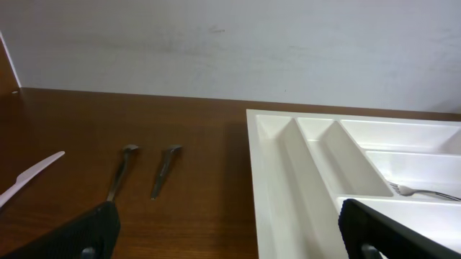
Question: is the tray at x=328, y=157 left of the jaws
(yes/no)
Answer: no

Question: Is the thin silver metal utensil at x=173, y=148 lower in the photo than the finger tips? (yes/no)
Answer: no

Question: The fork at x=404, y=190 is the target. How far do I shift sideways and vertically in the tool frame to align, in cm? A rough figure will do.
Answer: right by 27; down by 17

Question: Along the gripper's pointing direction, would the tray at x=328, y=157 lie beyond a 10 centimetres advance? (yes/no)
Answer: yes

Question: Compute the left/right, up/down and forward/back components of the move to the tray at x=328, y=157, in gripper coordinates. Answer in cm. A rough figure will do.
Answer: right by 18; down by 16; forward by 29

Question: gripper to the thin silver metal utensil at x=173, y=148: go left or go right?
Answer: left

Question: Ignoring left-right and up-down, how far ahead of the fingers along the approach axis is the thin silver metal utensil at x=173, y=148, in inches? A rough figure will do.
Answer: 11

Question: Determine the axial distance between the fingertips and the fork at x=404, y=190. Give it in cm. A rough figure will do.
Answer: 21

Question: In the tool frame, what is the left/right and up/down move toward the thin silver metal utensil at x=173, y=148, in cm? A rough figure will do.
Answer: left by 10; down by 14

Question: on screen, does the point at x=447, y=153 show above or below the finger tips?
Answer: above

